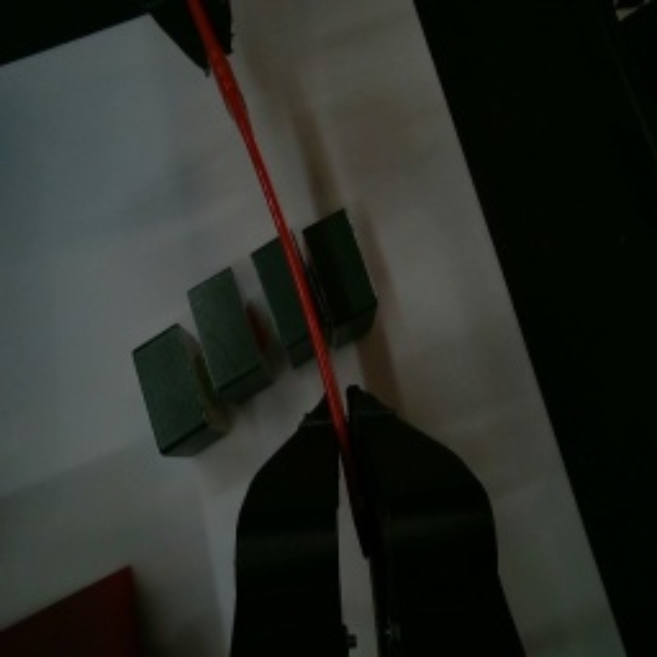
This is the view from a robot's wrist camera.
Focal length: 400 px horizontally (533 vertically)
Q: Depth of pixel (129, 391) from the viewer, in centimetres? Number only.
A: 18.4
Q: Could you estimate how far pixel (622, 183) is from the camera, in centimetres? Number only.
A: 19.5
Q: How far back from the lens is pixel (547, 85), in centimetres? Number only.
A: 20.9
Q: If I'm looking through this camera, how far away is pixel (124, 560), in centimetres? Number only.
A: 16.7
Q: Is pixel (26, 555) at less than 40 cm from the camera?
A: yep
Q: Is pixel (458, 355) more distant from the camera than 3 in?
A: yep
